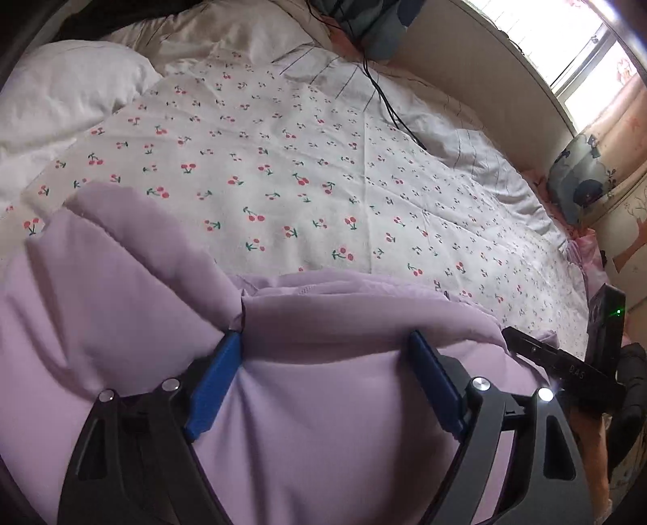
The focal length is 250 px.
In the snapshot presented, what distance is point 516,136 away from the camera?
0.676 meters

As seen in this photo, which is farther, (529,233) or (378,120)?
(529,233)

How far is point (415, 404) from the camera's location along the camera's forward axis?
94mm

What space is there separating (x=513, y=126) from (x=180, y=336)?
1135 millimetres

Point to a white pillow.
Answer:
(69, 93)

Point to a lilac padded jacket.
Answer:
(324,424)

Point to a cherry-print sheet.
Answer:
(283, 182)

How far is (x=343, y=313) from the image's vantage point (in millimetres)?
113

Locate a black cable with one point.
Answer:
(382, 96)

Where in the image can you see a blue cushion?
(582, 182)

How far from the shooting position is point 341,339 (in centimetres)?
11.2

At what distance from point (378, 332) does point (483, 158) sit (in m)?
0.633

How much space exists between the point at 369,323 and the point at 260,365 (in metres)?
0.054

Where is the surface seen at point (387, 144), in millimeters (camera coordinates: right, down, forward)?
(95, -191, 343)

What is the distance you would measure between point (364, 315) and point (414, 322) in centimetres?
2.6

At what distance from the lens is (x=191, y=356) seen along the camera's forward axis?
0.300 feet

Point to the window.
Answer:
(586, 53)

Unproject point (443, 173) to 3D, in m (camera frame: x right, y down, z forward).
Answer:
(0.212, -0.172, 0.393)

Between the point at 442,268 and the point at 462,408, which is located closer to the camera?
the point at 462,408

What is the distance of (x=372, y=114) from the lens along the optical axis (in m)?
0.373

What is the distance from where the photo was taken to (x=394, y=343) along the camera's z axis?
4.53 inches

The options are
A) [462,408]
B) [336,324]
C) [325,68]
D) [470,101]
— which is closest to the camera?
[462,408]

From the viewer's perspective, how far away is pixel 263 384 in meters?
0.100
